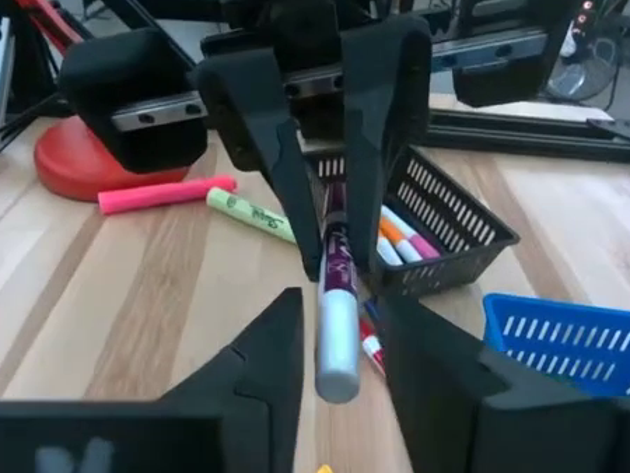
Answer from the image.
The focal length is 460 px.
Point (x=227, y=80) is 18.6 cm above the tabletop.
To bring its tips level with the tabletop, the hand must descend 16.3 cm.
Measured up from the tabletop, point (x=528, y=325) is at 4.2 cm.
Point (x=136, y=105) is 16.6 cm above the tabletop.
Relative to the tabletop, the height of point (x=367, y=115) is 18.3 cm.
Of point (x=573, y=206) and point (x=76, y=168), point (x=76, y=168) is higher.
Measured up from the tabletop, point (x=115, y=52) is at 18.7 cm.
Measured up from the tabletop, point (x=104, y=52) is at 18.6 cm.
